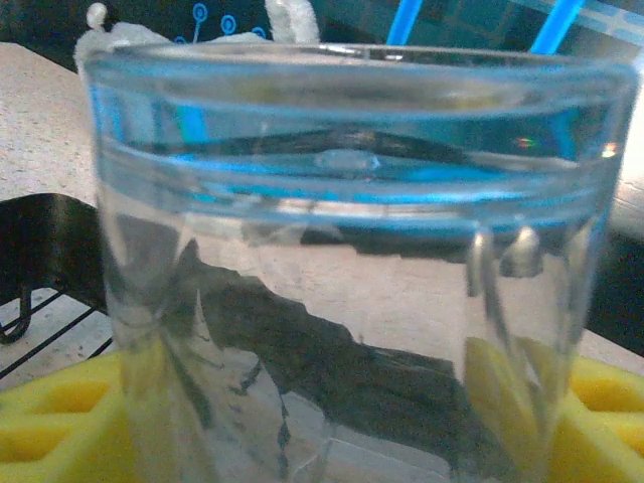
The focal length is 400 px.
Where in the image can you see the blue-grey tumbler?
(342,252)

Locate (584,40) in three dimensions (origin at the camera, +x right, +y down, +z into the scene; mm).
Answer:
(206, -162, 309)

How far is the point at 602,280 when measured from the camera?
0.35m

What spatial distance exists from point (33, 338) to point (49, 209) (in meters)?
0.11

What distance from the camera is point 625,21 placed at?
0.971 feet

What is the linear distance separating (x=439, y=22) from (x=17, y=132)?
402 mm

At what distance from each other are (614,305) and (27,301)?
0.45 metres

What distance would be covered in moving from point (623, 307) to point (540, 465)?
381 mm

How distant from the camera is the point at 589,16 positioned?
0.990 feet

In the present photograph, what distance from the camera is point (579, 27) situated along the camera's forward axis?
12.05 inches

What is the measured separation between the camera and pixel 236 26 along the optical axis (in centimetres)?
40.6

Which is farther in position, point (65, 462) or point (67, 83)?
point (67, 83)

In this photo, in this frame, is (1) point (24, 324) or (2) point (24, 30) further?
(2) point (24, 30)

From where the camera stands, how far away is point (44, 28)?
0.50 meters

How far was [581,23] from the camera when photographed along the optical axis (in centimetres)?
30.4

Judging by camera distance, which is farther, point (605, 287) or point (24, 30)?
point (24, 30)

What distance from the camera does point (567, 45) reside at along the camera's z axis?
31.3 centimetres

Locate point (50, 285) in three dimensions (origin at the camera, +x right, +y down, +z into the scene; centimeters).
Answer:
(-15.9, 2.3, 22.8)
